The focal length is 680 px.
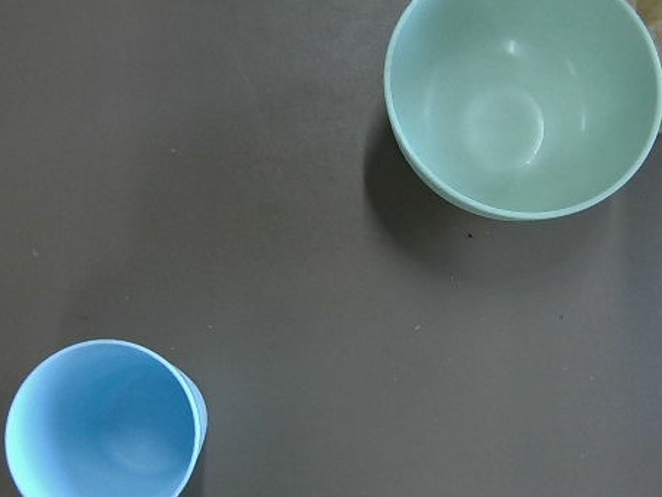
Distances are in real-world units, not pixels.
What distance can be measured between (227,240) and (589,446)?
0.22 metres

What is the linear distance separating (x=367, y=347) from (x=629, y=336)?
5.55 inches

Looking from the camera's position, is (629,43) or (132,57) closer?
(629,43)

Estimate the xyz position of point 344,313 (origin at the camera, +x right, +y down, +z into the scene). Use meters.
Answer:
(0.007, 0.035, 0.360)

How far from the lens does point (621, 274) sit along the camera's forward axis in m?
0.37

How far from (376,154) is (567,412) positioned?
0.568 feet

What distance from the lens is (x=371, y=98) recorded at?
15.14 inches

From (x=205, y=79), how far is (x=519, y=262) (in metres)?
0.20

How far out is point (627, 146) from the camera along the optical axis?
33.1 centimetres

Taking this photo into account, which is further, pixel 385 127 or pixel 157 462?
pixel 385 127

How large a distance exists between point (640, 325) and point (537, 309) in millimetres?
57

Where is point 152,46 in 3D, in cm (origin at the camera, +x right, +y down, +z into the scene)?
(-10.0, -11.4, 38.8)

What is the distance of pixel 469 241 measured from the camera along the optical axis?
1.212 feet

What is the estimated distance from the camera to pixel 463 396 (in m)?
0.35

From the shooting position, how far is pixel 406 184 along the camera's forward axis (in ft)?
1.23

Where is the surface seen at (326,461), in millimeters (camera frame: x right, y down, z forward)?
(-2, 110, 345)

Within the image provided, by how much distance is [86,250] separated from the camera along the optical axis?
14.36 inches

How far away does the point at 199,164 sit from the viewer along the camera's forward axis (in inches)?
14.78

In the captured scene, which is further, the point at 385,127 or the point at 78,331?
the point at 385,127

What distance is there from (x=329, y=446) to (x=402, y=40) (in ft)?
0.68

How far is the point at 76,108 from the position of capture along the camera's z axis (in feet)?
1.25
